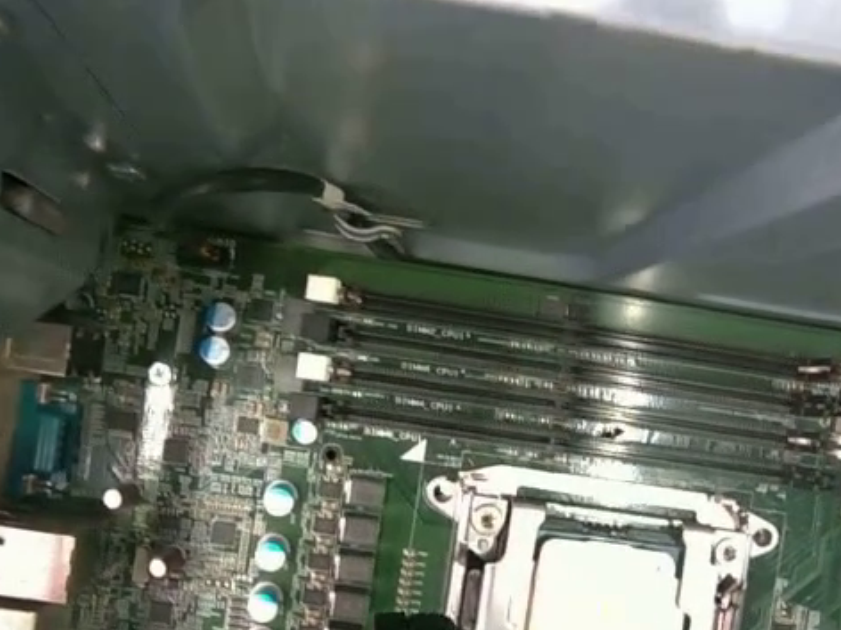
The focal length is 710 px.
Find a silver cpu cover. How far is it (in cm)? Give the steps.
Pixel: (592, 584)
Edge pixels: (451, 575), (738, 619)
Size in the image = sqrt((738 - 451)**2 + (619 - 575)**2) = 290 px
Actual size ~ 8.2 cm
Depth = focal length * actual size / size in the image = 710 * 8.2 / 290 = 20.1 cm
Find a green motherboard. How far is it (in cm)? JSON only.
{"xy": [236, 454], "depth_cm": 19.7}
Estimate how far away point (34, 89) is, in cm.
10.3
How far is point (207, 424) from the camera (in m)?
0.196
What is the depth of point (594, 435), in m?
0.200
